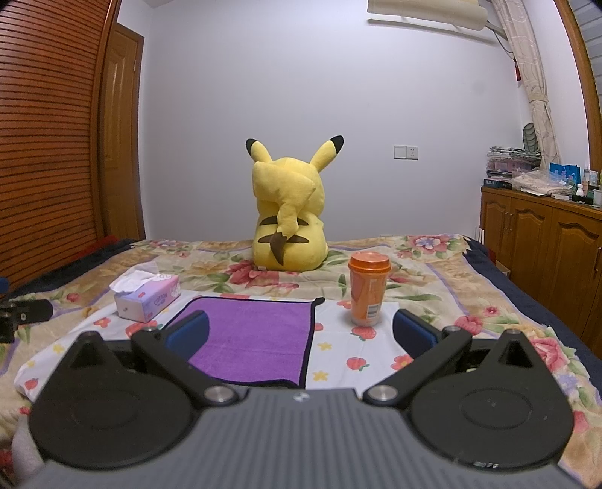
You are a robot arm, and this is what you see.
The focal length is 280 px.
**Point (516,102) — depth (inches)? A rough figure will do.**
56 inches.

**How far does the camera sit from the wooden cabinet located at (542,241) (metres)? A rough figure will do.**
1.01 metres.

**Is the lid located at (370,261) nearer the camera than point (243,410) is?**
No.

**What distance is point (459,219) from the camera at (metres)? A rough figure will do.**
1.76 metres.

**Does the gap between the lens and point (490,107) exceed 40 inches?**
Yes.

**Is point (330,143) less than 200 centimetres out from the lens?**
Yes.

